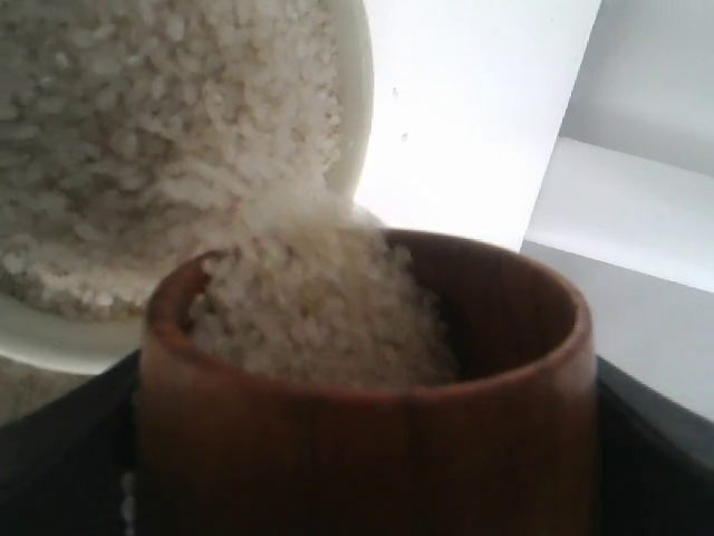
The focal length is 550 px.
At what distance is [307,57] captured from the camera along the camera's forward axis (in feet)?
0.516

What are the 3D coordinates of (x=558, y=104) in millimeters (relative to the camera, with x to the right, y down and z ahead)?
(150, -105, 410)

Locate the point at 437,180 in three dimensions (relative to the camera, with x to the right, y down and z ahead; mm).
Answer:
(46, -37, 312)

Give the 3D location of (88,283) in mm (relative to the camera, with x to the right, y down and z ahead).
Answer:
(-64, 9, 132)

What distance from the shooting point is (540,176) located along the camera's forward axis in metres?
0.419

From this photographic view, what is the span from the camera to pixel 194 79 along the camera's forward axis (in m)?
0.139

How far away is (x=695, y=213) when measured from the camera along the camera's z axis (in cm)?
36.7

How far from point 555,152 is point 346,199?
0.983 ft

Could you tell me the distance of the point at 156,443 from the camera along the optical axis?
0.259 feet

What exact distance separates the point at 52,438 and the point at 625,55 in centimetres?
45.9

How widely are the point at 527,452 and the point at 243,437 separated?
0.119ft

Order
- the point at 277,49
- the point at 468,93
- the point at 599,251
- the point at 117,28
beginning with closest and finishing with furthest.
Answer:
the point at 117,28
the point at 277,49
the point at 468,93
the point at 599,251

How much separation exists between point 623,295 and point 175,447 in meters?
0.423

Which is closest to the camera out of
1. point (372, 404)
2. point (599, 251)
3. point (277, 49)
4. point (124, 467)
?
point (372, 404)

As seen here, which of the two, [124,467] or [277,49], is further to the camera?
[277,49]

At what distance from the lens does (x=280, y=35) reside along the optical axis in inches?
5.91

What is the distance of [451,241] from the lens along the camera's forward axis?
0.126 metres

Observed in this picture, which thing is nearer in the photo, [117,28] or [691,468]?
[691,468]

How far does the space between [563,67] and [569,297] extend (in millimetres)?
349

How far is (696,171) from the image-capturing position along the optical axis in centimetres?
37.4

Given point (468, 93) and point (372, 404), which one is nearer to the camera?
point (372, 404)

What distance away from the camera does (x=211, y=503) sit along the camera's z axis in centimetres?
7.1

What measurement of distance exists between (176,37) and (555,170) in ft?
1.146
